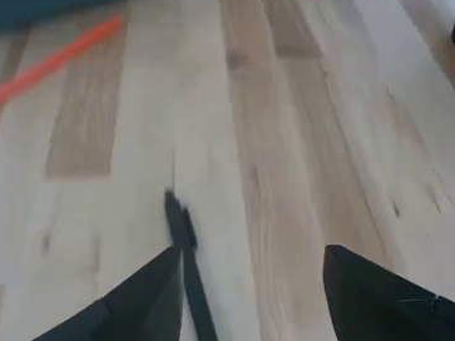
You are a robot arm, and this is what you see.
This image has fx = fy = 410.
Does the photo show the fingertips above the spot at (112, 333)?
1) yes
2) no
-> 1
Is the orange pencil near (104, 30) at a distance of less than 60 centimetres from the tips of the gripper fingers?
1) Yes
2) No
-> 1
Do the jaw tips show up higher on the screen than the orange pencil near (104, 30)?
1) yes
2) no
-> 2
